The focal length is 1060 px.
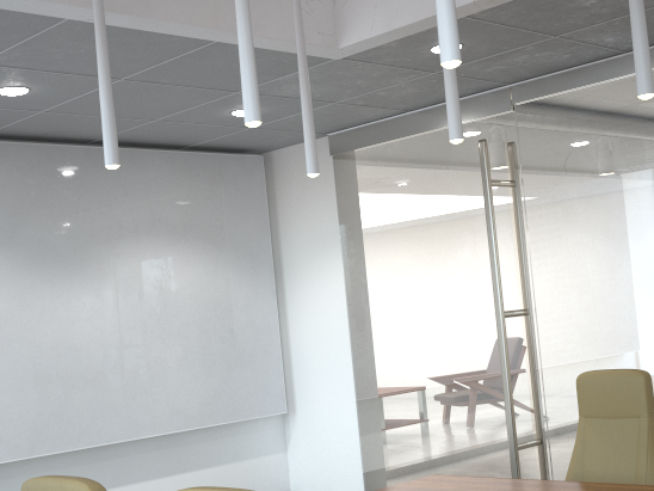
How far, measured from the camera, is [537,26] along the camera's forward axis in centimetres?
665

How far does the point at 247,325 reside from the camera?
385 inches

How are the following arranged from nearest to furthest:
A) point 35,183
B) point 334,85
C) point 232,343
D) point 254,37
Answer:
point 254,37 → point 334,85 → point 35,183 → point 232,343

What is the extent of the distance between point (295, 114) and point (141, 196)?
5.13 feet

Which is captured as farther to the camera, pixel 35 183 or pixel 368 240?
pixel 368 240

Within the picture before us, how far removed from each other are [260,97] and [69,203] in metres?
1.91

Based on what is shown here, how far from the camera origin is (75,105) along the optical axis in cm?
752

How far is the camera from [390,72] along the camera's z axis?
747 centimetres

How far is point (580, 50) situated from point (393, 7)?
174 cm

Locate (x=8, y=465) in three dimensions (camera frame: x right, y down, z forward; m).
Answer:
(-2.48, 1.71, 8.14)

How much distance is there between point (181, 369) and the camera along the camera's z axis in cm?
919

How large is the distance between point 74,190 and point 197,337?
1.72 metres

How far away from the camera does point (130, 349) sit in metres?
8.83

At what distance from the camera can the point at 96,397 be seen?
854cm

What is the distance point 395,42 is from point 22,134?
3.30 m

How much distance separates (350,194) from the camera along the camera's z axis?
9549mm

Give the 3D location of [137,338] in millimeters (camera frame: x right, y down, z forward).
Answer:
(-1601, 788, 8893)

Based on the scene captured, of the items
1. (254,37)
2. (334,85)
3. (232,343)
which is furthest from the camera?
(232,343)

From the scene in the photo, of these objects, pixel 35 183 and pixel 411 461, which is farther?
pixel 411 461

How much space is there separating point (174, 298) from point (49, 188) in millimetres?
1490

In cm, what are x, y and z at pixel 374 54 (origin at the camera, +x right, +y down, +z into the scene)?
(30, -123, 692)

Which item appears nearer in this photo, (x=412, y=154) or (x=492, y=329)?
(x=492, y=329)

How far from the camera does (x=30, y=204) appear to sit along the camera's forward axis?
27.3 feet
